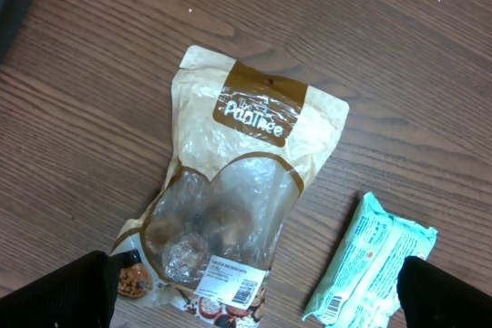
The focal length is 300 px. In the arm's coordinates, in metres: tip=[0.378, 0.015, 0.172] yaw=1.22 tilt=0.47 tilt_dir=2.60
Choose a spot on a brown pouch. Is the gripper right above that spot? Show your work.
Brown pouch: at (236, 182)
Where the gripper would land: (237, 207)
Gap right in the image ≈ -0.001 m
Gap up in the image ≈ 0.020 m
Image right, in the arm's axes = (cos(yaw), sin(yaw)) = (cos(1.22), sin(1.22)) = (0.344, 0.939)
Image up, in the arm's axes = (-sin(yaw), cos(yaw)) = (-0.939, 0.344)
Move = gap right × image right + gap up × image up = -0.001 × (0.344, 0.939) + 0.020 × (-0.939, 0.344) = (-0.019, 0.006) m
Target = tip + move = (0.378, 0.015) + (-0.019, 0.006) = (0.359, 0.021) m
Length of the move = √((-0.019)² + 0.006²) = 0.01992 m
Lined up (within 0.02 m)? 0.01992 < 0.02, so yes
